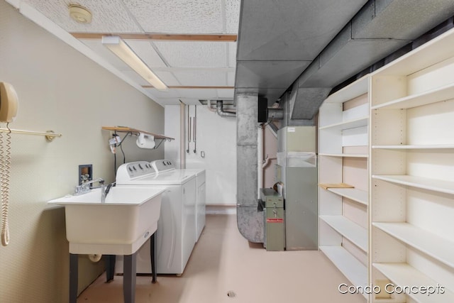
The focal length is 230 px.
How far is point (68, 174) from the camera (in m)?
1.79
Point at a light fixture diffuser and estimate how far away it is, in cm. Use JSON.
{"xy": [132, 60], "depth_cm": 205.1}
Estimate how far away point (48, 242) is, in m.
1.62
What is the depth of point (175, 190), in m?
2.11
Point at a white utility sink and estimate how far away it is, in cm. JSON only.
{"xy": [111, 218], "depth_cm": 155.0}
